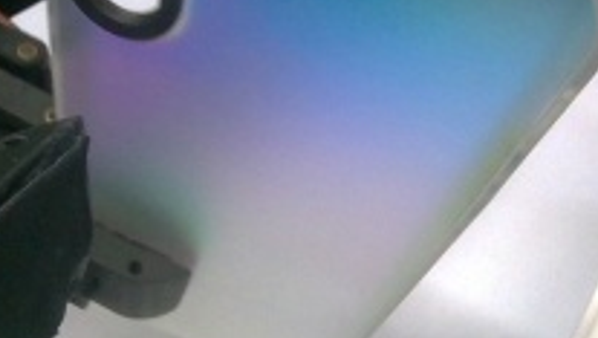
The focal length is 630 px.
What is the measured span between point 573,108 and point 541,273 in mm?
128

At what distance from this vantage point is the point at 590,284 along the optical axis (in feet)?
0.953

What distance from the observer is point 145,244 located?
0.159 metres

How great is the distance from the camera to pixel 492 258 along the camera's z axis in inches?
12.15

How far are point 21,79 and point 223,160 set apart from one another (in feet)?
0.240

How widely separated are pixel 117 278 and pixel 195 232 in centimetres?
2.2

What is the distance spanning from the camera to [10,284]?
0.070 m

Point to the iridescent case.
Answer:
(316, 88)

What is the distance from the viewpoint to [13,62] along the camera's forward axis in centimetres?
16.6

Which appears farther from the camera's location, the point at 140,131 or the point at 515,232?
the point at 515,232

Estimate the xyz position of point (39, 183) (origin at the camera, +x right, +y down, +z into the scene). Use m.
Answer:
(-0.031, 0.002, 0.075)

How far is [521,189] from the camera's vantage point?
33.7cm

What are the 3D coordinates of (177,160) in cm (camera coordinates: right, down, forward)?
(-2.6, -0.2, 13.4)

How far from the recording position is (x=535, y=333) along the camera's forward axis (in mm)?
277

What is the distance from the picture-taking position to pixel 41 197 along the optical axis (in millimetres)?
76

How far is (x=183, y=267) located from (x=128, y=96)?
0.173 ft
